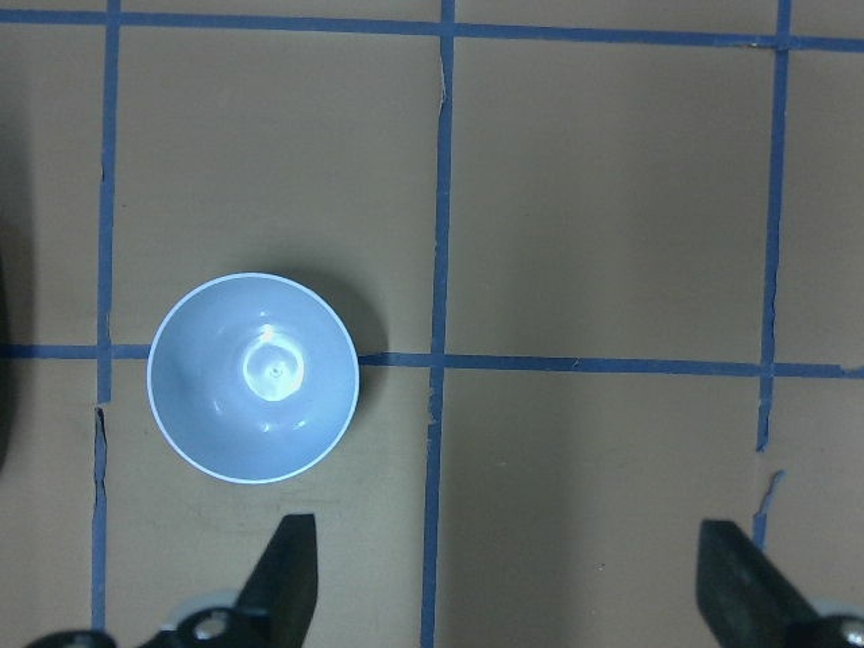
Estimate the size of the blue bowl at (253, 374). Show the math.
Physical size ≈ 13.5 cm
Edges: (147, 378), (358, 378)
Apparent size = 358 - 147 = 211 px
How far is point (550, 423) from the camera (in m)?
0.458
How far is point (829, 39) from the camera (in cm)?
45.1
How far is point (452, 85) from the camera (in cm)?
45.2
